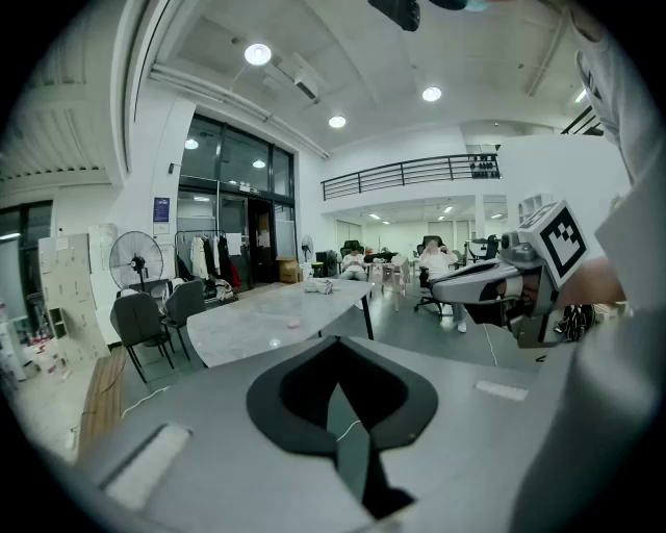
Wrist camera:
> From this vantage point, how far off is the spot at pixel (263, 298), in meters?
0.964 meters
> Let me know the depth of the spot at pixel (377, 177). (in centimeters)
476.8 centimeters
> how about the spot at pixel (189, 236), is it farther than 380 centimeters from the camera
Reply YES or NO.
NO
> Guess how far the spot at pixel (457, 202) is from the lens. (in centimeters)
409.2 centimeters
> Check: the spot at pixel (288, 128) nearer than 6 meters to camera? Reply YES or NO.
YES
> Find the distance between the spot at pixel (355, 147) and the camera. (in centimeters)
494.9 centimeters
